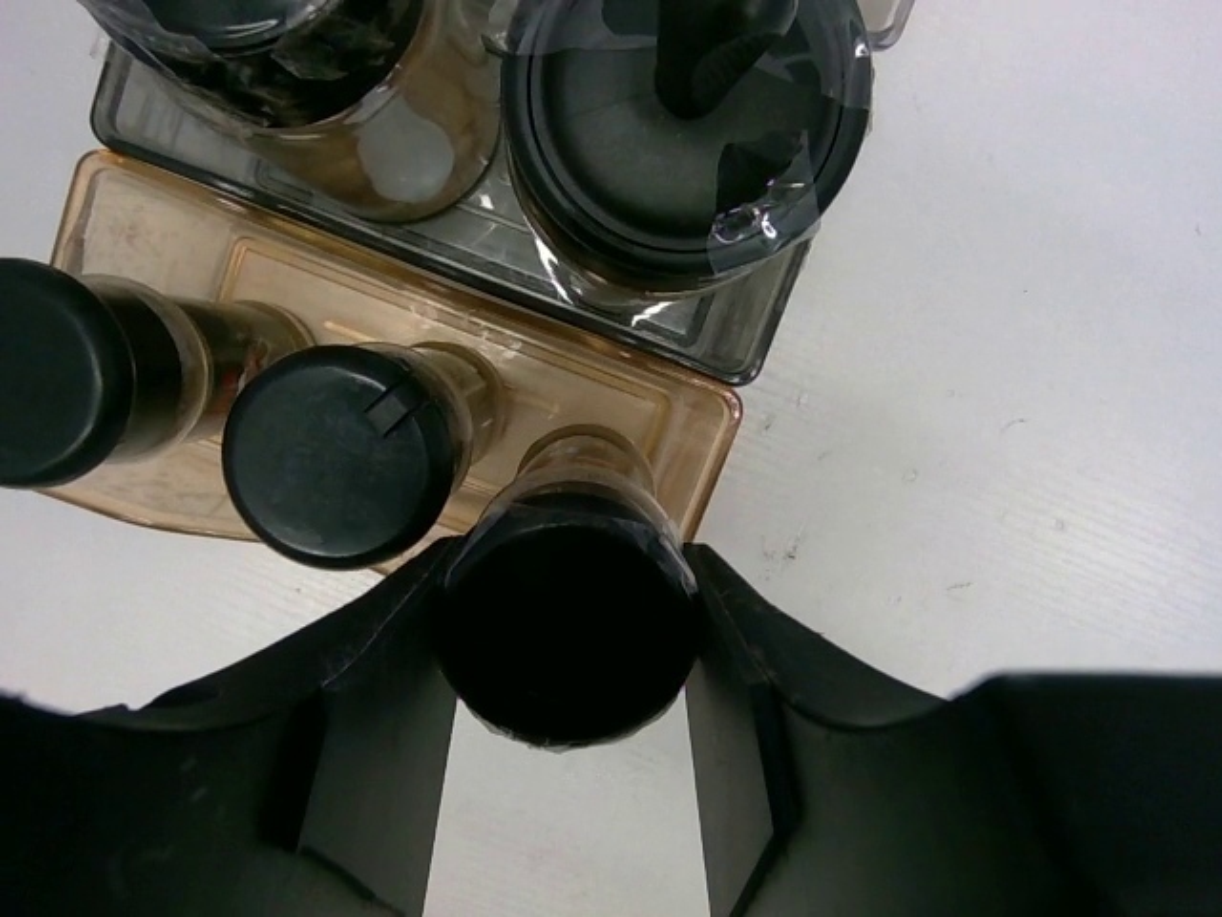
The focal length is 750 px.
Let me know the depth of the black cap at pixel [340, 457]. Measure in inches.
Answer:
roughly 5.1 inches
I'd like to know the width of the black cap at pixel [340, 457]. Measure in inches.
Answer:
roughly 1.6 inches
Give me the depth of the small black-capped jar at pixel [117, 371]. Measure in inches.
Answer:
roughly 5.1 inches
